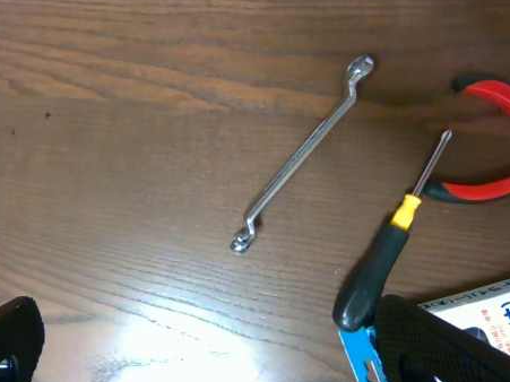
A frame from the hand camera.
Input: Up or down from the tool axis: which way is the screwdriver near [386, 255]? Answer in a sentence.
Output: In the end effector's frame, pointing straight at the screwdriver near [386, 255] requires the gripper to move down.
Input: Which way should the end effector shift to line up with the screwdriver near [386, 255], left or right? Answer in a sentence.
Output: With the gripper as reference, the screwdriver near [386, 255] sits to the right.
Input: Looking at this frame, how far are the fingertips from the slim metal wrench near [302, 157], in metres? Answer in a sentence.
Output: The slim metal wrench near [302, 157] sits 0.196 metres from the gripper's fingertips.
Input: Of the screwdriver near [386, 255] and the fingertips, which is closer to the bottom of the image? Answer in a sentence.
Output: The fingertips are nearer the bottom of the image than the screwdriver near [386, 255].
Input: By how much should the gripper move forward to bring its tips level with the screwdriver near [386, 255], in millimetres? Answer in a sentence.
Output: Ignoring sideways offset, the screwdriver near [386, 255] is ahead of the fingertips along the tool axis by 128 millimetres.
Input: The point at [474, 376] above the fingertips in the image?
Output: No.
